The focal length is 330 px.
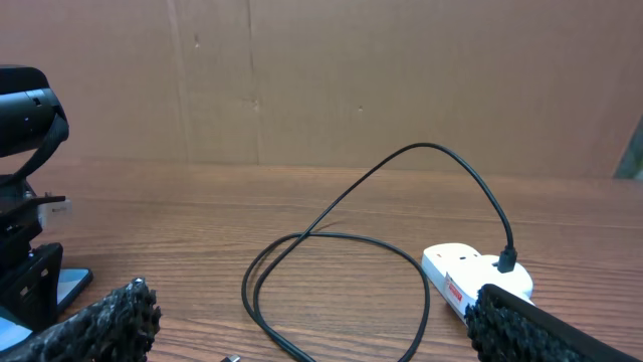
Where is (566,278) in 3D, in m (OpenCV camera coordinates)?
(0.277, 0.110, 0.361)

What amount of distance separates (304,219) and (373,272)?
136mm

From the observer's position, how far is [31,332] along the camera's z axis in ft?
0.927

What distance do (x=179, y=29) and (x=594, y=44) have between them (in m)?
0.682

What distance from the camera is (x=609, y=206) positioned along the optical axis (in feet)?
1.654

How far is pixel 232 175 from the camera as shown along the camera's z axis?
602 millimetres

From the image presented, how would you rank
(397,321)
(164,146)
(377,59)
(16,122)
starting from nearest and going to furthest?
(16,122), (397,321), (377,59), (164,146)

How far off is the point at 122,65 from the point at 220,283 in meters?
0.476

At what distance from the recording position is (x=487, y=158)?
0.605 metres

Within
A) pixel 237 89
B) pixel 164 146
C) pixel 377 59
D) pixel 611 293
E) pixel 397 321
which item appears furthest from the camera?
pixel 164 146

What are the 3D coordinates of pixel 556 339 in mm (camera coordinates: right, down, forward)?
(47, 32, 64)

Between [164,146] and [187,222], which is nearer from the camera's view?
[187,222]

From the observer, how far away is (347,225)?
45.5 cm

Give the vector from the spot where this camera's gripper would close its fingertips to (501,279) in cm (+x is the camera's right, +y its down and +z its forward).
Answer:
(15.8, 5.1, 18.4)

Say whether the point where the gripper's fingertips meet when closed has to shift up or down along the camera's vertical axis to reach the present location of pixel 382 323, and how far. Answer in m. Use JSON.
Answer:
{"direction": "down", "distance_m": 0.101}

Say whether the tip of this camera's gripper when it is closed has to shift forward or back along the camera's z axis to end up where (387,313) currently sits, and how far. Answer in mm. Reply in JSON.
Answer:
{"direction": "forward", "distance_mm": 224}

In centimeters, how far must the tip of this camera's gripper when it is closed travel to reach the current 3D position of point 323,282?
27.3

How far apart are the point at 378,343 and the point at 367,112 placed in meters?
0.405

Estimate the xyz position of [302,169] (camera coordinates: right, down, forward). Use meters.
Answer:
(-0.030, -0.020, 0.625)

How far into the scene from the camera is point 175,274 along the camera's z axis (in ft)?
1.202

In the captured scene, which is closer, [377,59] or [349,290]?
[349,290]

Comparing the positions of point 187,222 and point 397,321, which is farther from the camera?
point 187,222

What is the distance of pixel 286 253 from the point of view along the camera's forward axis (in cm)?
39.9

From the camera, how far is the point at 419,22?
20.57 inches

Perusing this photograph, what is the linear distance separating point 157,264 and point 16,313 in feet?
0.446

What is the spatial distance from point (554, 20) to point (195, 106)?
62.0 cm

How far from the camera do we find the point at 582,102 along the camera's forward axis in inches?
21.63
